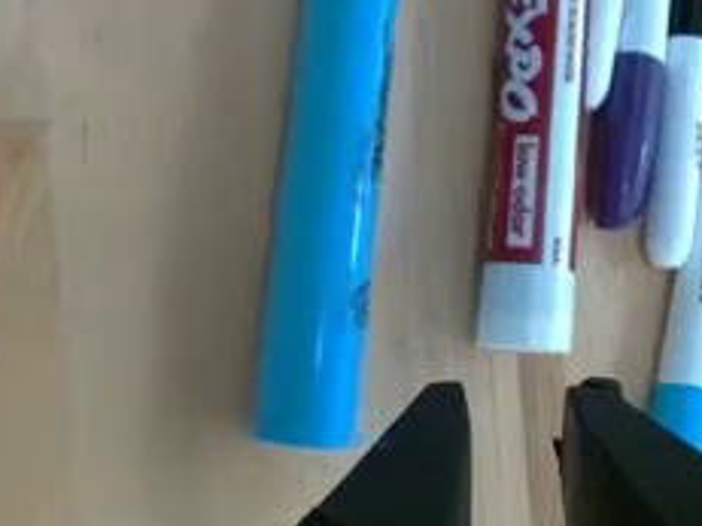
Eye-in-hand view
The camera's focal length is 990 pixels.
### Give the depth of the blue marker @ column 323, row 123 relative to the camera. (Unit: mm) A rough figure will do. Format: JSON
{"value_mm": 170}

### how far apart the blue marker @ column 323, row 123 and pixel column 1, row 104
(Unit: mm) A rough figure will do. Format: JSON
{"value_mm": 51}

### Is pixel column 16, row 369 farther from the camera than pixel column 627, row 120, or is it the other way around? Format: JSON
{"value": "pixel column 627, row 120"}

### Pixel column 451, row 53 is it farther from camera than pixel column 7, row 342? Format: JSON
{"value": true}

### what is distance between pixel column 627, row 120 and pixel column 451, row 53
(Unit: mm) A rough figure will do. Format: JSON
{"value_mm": 39}

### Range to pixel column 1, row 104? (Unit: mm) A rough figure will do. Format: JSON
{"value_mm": 164}

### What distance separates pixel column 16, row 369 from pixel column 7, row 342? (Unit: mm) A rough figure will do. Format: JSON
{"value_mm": 5}

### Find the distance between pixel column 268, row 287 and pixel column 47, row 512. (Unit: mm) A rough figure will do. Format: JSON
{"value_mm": 52}

